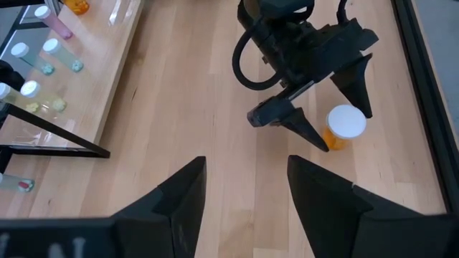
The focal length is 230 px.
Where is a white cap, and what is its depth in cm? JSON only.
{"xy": [346, 119], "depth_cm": 29.3}
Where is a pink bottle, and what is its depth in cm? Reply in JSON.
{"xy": [44, 14], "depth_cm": 42.6}
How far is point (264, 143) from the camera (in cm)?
36.8
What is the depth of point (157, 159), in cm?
39.0
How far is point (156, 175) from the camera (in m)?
0.379
